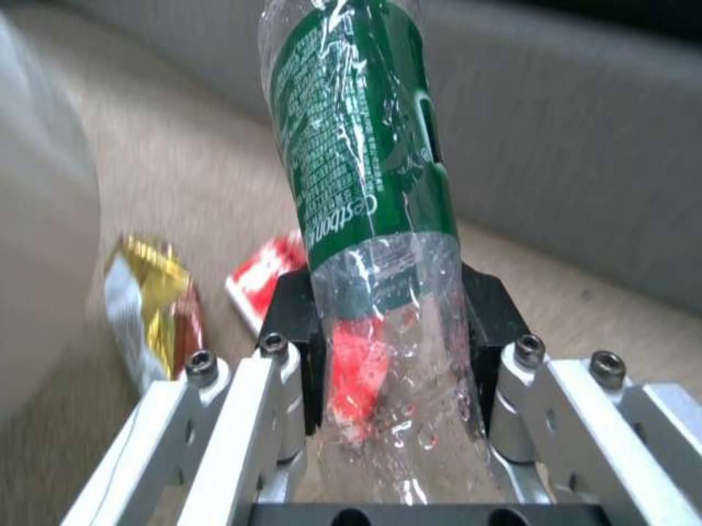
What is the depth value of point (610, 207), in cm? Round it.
26 centimetres
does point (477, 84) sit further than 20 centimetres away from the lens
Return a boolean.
true
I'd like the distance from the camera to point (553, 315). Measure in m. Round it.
0.29 metres
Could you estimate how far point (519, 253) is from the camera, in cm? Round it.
32 centimetres
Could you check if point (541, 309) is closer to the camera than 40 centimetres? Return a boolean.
true
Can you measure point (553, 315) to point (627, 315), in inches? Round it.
2 inches
